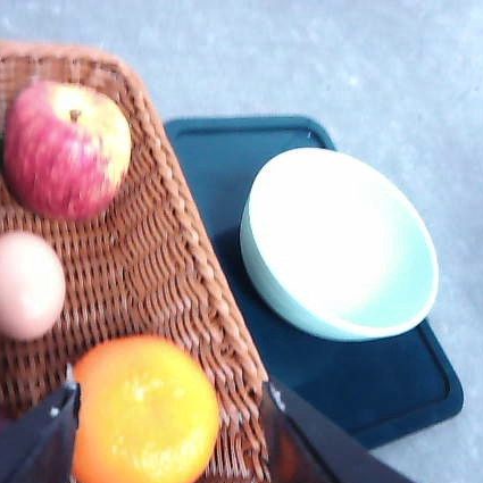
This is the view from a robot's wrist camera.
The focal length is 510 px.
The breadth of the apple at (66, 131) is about 0.07 m.
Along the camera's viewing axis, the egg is 0.26 m out.
